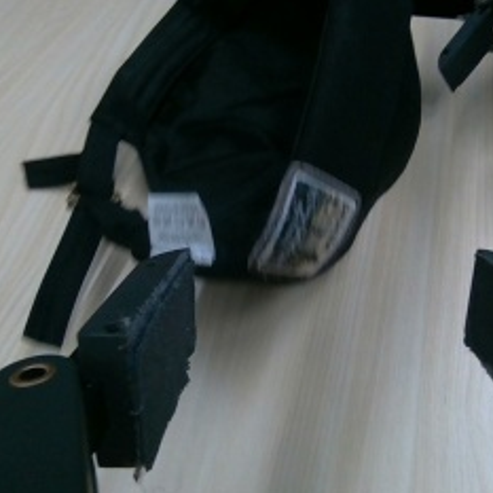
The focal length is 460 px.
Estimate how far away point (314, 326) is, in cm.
21.7
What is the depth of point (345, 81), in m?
0.144
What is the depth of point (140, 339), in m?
0.070
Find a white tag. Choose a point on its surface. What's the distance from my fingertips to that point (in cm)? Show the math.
Where the fingertips would meet: at (331, 282), depth ~ 11.4 cm
White tag: at (305, 233), depth ~ 13.9 cm
Ahead = object depth - fingertip depth = 13.9 - 11.4 = 2.5 cm
Right of the fingertips ~ -0.6 cm
Down from the fingertips ~ -1.3 cm
Straight-line distance = sqrt(ahead**2 + right**2 + down**2) = sqrt(2.5**2 + (-0.6)**2 + (-1.3)**2) = 2.9 cm
